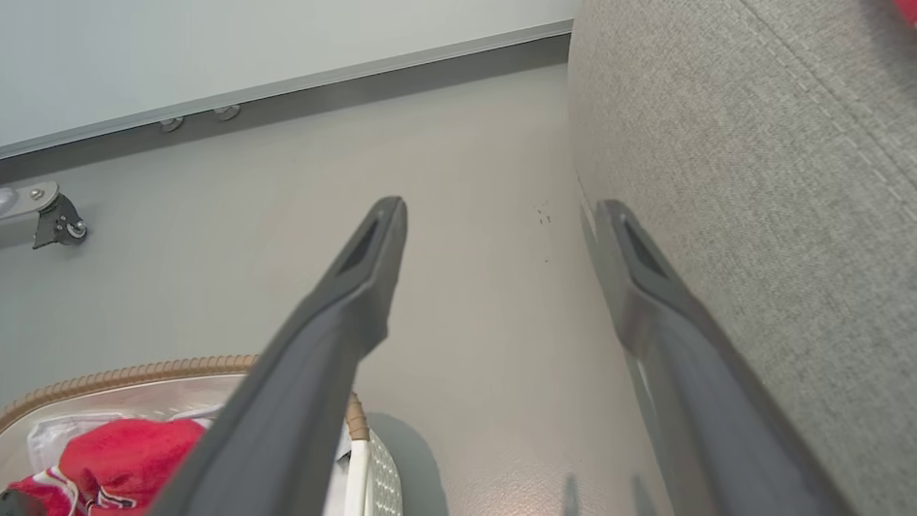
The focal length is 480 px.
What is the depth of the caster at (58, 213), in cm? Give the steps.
True size ≈ 6.6 cm
Endpoints: (57, 195), (60, 243)
Size in pixels = √((60 − 57)² + (243 − 195)²) = 48 px
Distance = focal length × true size ÷ size in pixels = 480 × 6.6 ÷ 48 = 66.0 cm
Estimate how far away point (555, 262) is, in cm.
51.4
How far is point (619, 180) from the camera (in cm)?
26.4
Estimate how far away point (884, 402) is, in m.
0.119
